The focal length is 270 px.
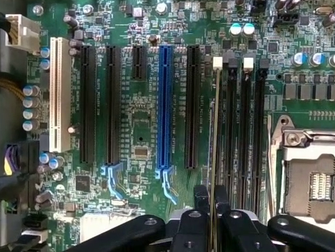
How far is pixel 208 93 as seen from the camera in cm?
20.2

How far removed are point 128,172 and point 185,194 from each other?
4.8cm

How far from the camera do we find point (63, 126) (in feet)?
0.694

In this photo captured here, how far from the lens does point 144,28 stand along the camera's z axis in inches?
8.19

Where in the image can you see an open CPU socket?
[324,179]

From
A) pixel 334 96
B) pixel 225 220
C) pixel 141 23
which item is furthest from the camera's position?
pixel 141 23

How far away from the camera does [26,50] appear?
215 millimetres

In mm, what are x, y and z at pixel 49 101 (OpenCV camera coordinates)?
(-94, -20, 224)

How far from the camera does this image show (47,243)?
23.5cm

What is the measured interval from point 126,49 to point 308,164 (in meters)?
0.161

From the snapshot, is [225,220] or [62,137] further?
[62,137]

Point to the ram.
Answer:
(215, 135)

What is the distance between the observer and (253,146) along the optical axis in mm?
197

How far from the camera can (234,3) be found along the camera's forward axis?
195 mm

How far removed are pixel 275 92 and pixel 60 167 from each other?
6.97 inches

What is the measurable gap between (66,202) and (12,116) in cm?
8.0

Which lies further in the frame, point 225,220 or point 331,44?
point 331,44

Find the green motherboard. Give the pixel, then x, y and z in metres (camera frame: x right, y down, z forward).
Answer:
[139, 135], at (-0.021, 0.007, 0.215)

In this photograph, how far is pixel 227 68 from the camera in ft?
0.644

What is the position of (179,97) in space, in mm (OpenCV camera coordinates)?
(9, -22, 207)
